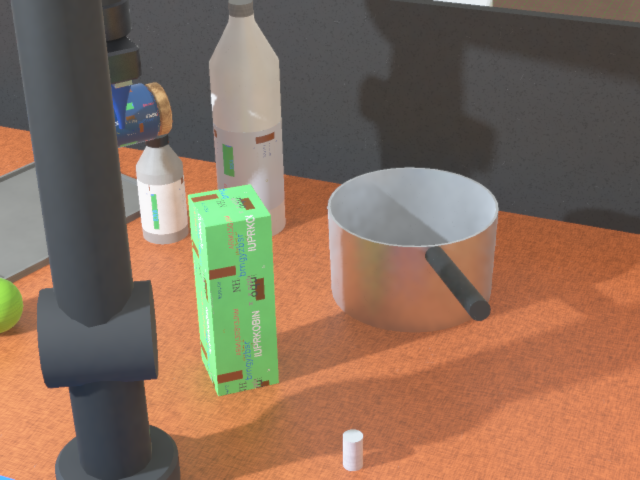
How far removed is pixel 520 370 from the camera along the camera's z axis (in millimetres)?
1278

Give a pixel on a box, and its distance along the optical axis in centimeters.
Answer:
[235, 288], 119.1 centimeters

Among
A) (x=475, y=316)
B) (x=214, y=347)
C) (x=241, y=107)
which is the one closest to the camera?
(x=475, y=316)

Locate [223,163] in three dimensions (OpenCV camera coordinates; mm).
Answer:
(-124, -98, 1502)

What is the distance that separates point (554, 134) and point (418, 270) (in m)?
0.450

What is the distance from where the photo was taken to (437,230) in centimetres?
148.9

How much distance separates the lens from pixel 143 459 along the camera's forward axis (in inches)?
42.95

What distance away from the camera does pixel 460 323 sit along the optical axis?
135.9cm

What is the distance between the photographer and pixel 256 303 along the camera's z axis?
1208 mm

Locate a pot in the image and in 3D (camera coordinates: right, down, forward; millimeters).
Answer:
[410, 272], at (101, 36, 1305)

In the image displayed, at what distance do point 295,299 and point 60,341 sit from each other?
0.459 m

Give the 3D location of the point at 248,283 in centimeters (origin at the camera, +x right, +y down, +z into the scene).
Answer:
(-7.3, 4.4, 119.3)

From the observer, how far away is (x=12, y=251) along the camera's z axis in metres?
1.523

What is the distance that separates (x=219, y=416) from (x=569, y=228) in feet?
1.918

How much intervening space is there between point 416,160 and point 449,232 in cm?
29.6

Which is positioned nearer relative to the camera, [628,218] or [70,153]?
[70,153]

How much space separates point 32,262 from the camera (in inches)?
58.96

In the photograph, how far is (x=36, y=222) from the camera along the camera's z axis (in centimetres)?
159.2

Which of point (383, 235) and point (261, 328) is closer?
point (261, 328)
